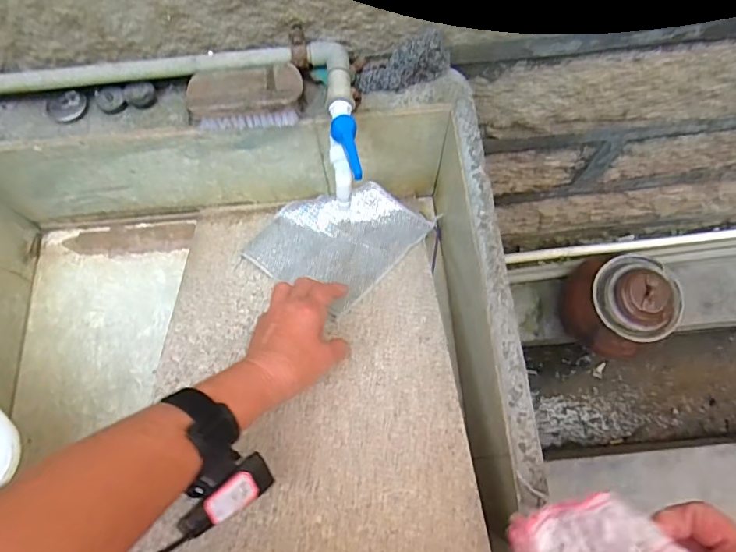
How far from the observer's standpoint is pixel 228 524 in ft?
1.40

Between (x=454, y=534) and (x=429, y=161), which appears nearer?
(x=454, y=534)

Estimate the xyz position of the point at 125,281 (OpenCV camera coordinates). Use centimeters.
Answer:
(-34.6, 0.7, 72.1)

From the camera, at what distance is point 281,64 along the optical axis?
0.57 m

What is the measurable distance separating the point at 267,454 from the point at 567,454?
109.8 cm

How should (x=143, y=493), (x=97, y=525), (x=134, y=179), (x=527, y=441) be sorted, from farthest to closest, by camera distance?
(x=134, y=179)
(x=527, y=441)
(x=143, y=493)
(x=97, y=525)

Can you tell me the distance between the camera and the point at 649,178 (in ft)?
3.34

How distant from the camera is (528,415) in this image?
45.8 cm

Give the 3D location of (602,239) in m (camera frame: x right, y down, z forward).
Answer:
(0.618, -0.096, 1.328)

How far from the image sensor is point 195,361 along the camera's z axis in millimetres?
547

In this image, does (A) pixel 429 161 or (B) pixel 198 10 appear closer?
(B) pixel 198 10

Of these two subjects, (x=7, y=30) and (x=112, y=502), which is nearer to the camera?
(x=112, y=502)

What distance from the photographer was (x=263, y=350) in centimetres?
42.6

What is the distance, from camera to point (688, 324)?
4.289 ft

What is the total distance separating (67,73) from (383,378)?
0.49 metres

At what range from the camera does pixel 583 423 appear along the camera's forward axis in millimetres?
1339

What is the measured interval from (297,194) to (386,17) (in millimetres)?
265

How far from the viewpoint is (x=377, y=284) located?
1.991 feet

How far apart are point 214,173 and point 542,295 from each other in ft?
3.05

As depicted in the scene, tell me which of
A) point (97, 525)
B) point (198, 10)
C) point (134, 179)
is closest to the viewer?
point (97, 525)

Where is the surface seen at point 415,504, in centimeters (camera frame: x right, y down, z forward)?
(4.1, 19.5, 43.0)

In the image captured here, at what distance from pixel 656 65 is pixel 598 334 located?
613 millimetres

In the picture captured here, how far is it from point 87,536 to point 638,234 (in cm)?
135.6
